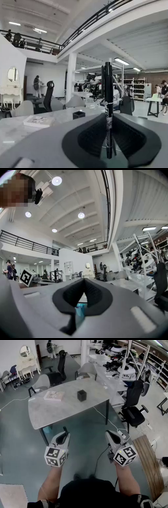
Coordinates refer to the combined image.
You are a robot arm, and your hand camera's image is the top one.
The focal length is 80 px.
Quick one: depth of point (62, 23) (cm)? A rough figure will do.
approx. 608 cm
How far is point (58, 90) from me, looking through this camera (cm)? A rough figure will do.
approx. 678 cm
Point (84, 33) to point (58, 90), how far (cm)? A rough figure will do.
approx. 540 cm
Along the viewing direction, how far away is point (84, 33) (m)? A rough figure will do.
approx. 2.31 m
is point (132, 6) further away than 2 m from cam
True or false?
false
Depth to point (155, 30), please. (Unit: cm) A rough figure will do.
approx. 120 cm
